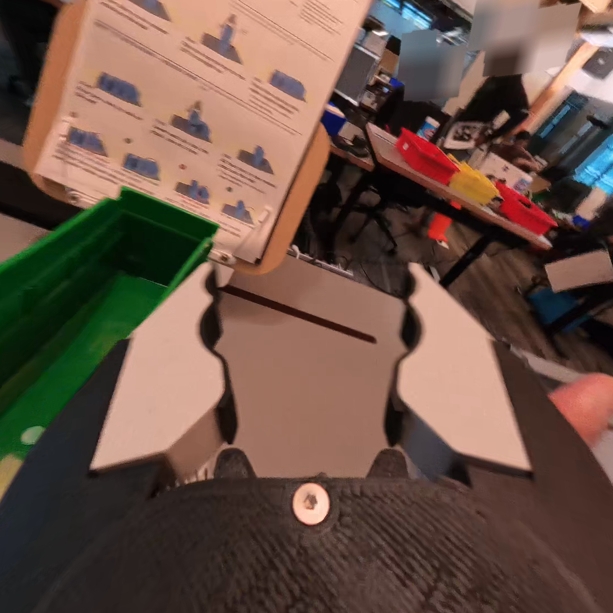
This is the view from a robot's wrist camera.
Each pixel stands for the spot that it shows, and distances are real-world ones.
The straight-line distance between pixel (x=274, y=525) and pixel (x=550, y=427) is 60 millimetres.
The distance between the lens and pixel (x=262, y=414) is 411 millimetres.
A straight line from pixel (x=38, y=423) to pixel (x=262, y=414) would be 229 millimetres long.
Looking through the camera, pixel (x=283, y=440) is about 400 millimetres away.
